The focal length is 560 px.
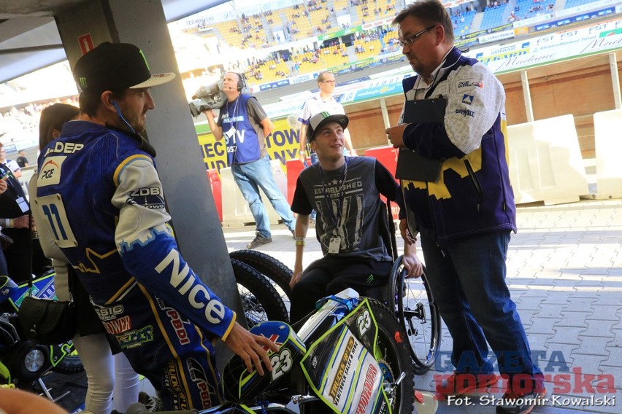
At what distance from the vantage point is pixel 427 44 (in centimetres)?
257

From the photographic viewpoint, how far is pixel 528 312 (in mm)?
4086

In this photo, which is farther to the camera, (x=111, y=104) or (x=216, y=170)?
(x=216, y=170)

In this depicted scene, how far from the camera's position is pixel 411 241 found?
3191mm

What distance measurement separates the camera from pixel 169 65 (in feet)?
10.1

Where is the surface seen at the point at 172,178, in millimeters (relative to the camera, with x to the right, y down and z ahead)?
(-777, -158, 3129)

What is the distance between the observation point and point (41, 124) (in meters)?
3.06

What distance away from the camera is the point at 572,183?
259 inches

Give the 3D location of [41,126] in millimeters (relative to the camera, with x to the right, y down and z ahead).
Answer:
(-1482, -444, 3068)

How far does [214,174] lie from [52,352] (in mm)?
5633

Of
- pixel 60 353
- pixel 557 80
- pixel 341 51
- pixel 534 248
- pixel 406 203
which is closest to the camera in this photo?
pixel 406 203

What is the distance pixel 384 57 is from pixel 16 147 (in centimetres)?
1857

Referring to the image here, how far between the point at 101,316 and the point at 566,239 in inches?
188

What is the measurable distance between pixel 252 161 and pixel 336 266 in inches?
158

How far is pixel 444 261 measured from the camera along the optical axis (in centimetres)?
292

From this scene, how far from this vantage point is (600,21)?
16.8m

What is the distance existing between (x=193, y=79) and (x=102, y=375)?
76.8 feet

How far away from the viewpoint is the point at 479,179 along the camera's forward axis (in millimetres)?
2510

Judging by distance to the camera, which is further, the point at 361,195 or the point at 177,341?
the point at 361,195

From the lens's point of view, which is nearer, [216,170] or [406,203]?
[406,203]

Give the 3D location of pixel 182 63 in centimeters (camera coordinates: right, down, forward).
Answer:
(-548, -614, 2383)

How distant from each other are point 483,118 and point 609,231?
3.78 meters

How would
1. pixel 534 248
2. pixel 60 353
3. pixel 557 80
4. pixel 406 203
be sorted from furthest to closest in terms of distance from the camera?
pixel 557 80 → pixel 534 248 → pixel 60 353 → pixel 406 203
